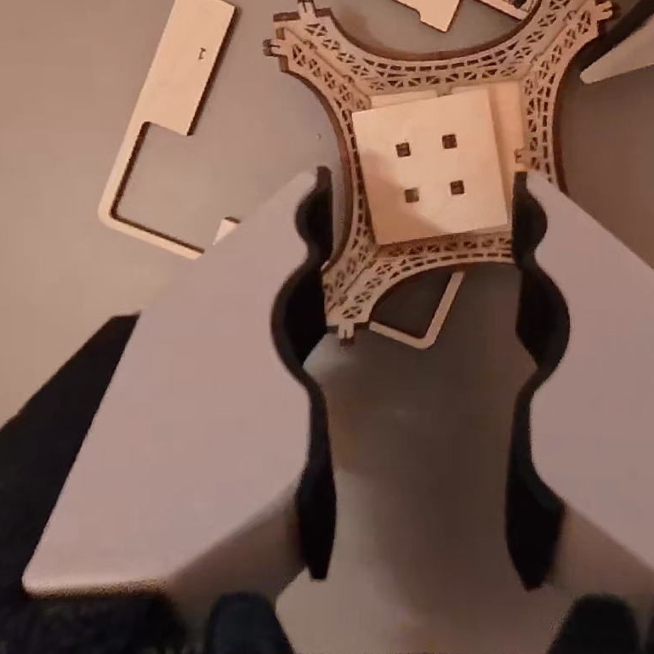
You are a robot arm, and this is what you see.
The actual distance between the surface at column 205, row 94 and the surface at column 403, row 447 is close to 4.1 in.
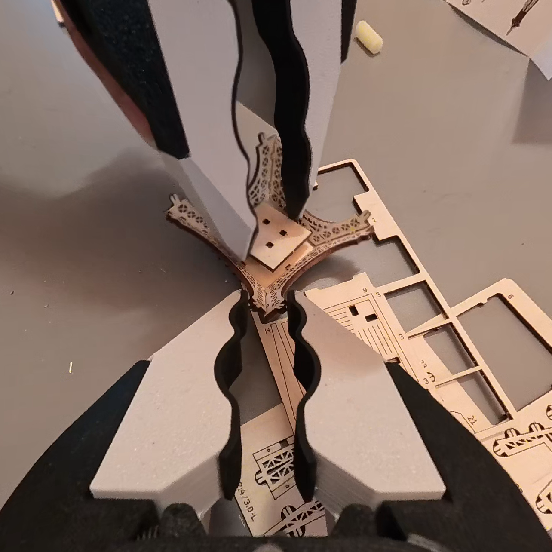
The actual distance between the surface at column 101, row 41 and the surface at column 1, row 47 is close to 11.9 in.
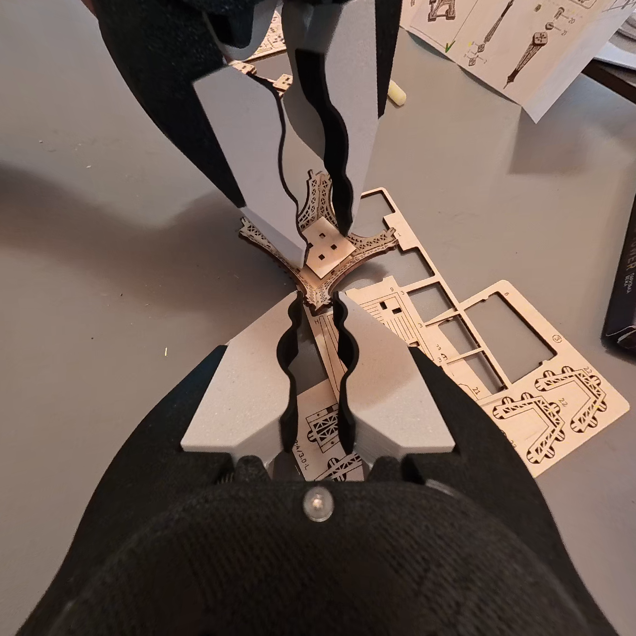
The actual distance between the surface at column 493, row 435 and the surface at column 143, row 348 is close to 7.3 in.
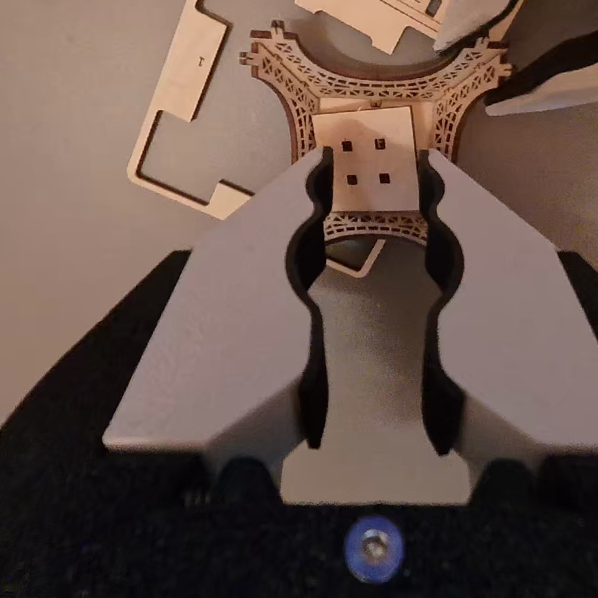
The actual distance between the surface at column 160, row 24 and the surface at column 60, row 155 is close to 2.2 in.
